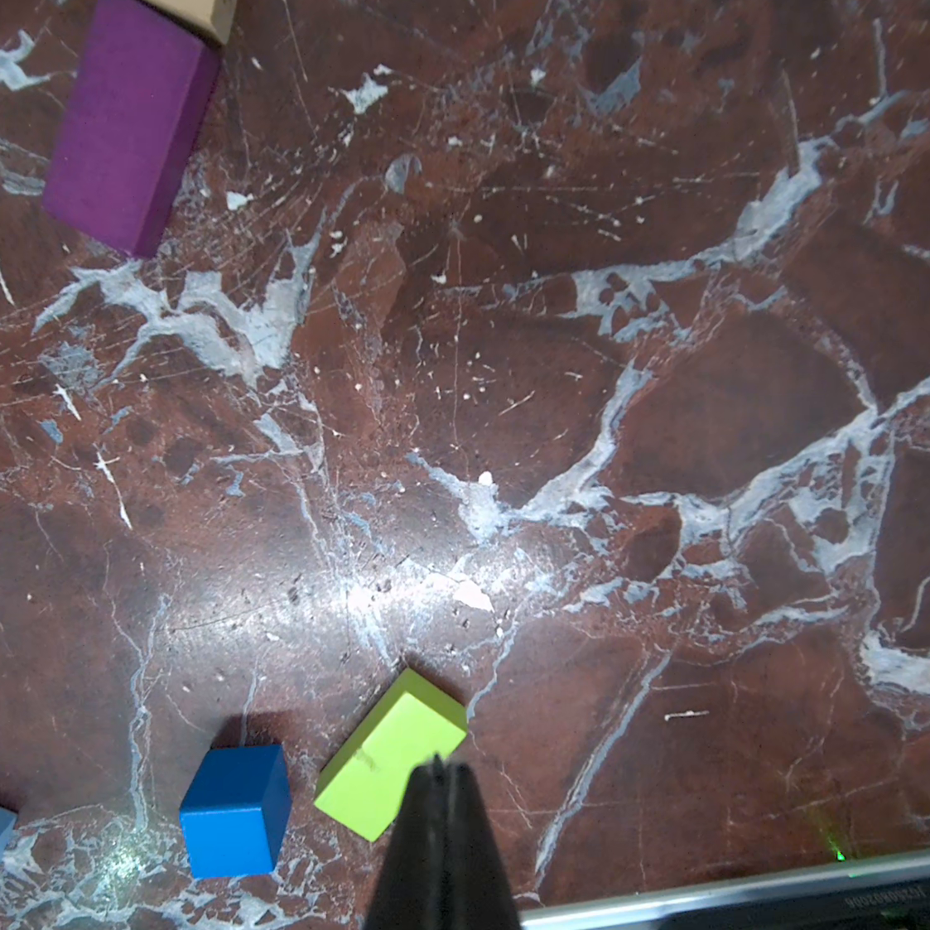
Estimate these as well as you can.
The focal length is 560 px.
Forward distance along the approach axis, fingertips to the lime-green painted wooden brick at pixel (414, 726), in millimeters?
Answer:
84
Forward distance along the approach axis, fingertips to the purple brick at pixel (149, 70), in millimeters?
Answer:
125
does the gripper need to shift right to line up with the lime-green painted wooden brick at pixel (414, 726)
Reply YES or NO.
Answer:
NO
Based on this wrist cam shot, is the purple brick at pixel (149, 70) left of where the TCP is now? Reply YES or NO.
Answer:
YES
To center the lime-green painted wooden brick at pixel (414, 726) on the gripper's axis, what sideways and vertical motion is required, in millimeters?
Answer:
left: 12 / down: 87
